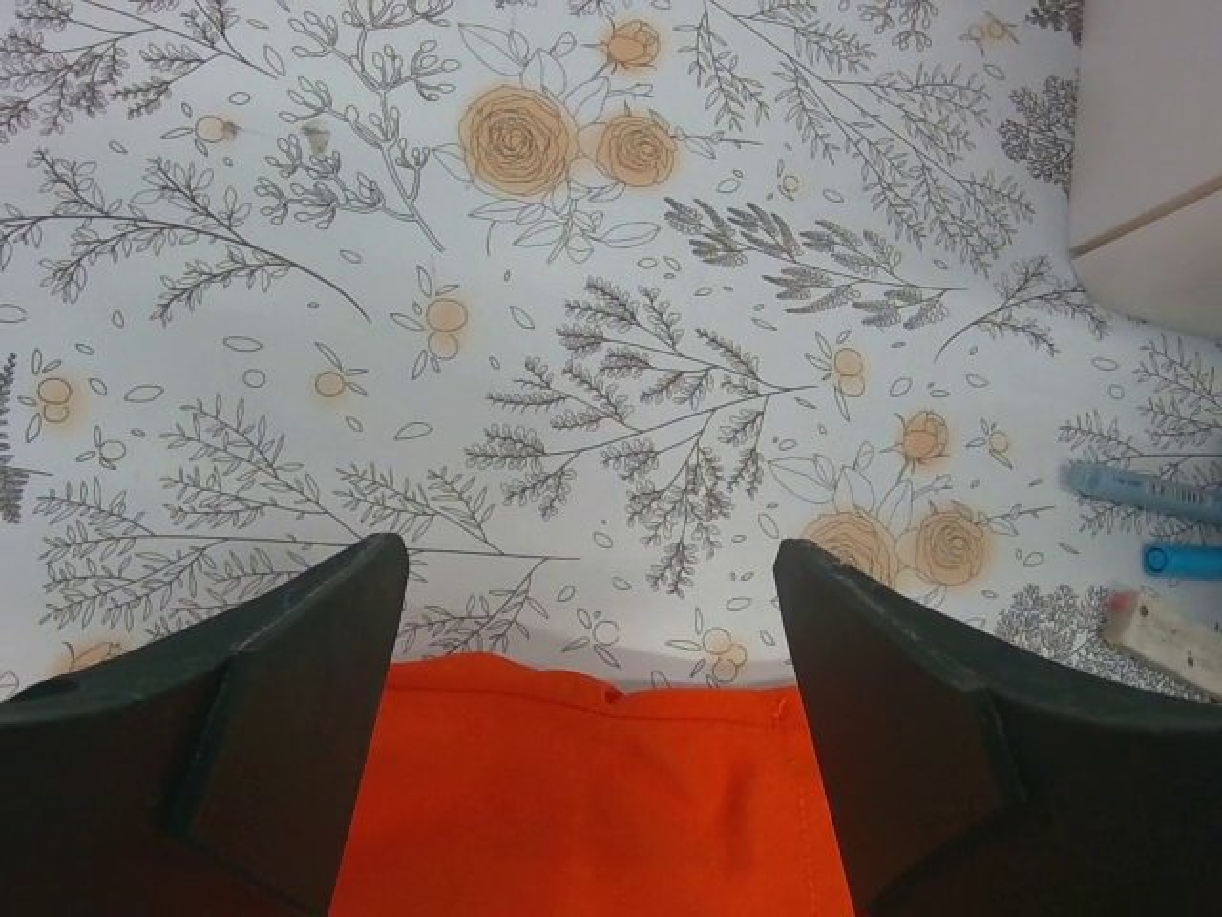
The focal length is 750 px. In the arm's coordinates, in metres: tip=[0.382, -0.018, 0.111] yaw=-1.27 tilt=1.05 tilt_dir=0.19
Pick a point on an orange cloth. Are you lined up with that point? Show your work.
Orange cloth: at (524, 791)
Spot straight below the gripper: (536, 566)
Gap right in the picture ≈ -0.006 m
Gap up in the picture ≈ -0.060 m
Picture right, in the arm's axes = (cos(yaw), sin(yaw)) = (cos(-1.27), sin(-1.27)) = (0.296, -0.955)
Picture up, in the arm's axes = (-sin(yaw), cos(yaw)) = (0.955, 0.296)
Move = gap right * picture right + gap up * picture up = -0.006 * (0.296, -0.955) + (-0.060) * (0.955, 0.296) = (-0.059, -0.012) m
Target = tip + move = (0.382, -0.018) + (-0.059, -0.012) = (0.323, -0.030) m
Distance to move = sqrt((-0.059)^2 + (-0.012)^2) = 0.060 m
Lined up (within 0.02 m)? 0.060 >= 0.02, so no
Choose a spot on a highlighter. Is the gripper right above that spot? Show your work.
Highlighter: at (1100, 482)
Spot straight below the gripper: (536, 566)
Gap right in the picture ≈ 0.197 m
Gap up in the picture ≈ 0.031 m
Picture right, in the arm's axes = (cos(yaw), sin(yaw)) = (cos(-1.27), sin(-1.27)) = (0.296, -0.955)
Picture up, in the arm's axes = (-sin(yaw), cos(yaw)) = (0.955, 0.296)
Move = gap right * picture right + gap up * picture up = 0.197 * (0.296, -0.955) + 0.031 * (0.955, 0.296) = (0.088, -0.179) m
Target = tip + move = (0.382, -0.018) + (0.088, -0.179) = (0.470, -0.197) m
Distance to move = sqrt(0.088^2 + (-0.179)^2) = 0.199 m
Lined up (within 0.02 m)? 0.199 >= 0.02, so no
